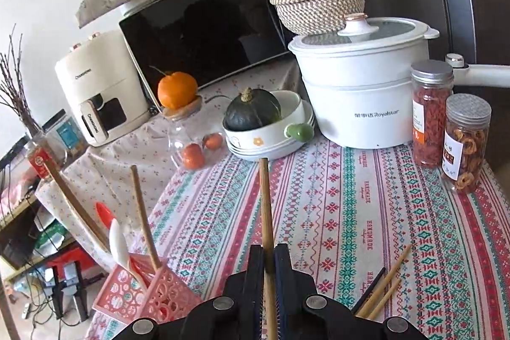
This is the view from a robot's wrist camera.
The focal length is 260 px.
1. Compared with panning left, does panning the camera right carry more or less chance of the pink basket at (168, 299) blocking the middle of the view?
less
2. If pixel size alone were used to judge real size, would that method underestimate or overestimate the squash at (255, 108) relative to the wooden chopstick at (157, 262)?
underestimate
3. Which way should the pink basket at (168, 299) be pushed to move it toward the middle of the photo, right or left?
right
